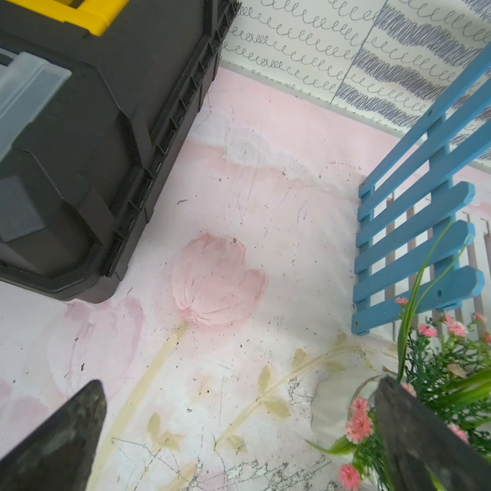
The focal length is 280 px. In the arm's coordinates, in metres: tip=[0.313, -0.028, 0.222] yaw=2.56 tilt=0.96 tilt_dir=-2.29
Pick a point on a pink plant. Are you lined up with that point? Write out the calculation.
Pink plant: pixel (348, 474)
Where the gripper would land if it went straight down: (201, 391)
Error right in the image: about 0.069 m
Error up in the image: about -0.036 m
Image right, in the arm's axes = (cos(yaw), sin(yaw)) = (cos(2.56), sin(2.56)) = (-0.836, 0.549)
Image up, in the arm's axes = (-sin(yaw), cos(yaw)) = (-0.549, -0.836)
Move = error right * image right + error up * image up = 0.069 * (-0.836, 0.549) + (-0.036) * (-0.549, -0.836) = (-0.038, 0.068) m
New position = tip + move = (0.313, -0.028) + (-0.038, 0.068) = (0.275, 0.040) m
Distance to move = sqrt((-0.038)^2 + 0.068^2) = 0.078 m
Lined up (within 0.02 m)? 0.078 >= 0.02, so no
